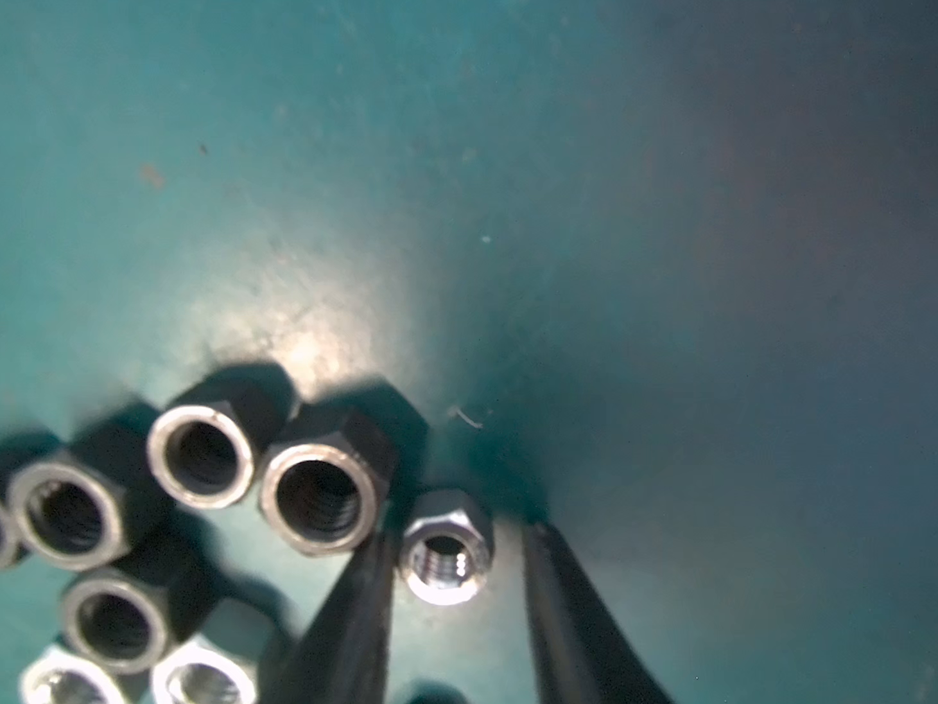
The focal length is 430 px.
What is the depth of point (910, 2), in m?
0.072
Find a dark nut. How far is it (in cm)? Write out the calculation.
Location: (136, 605)
Opposite edges: (115, 562), (163, 656)
Apparent size = √((163 − 115)² + (656 − 562)²) = 106 px
Actual size ≈ 2.2 cm
Distance from the camera = focal length × actual size / apparent size = 430 × 2.2 / 106 = 8.9 cm
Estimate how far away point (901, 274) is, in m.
0.081
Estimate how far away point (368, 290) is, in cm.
8.7
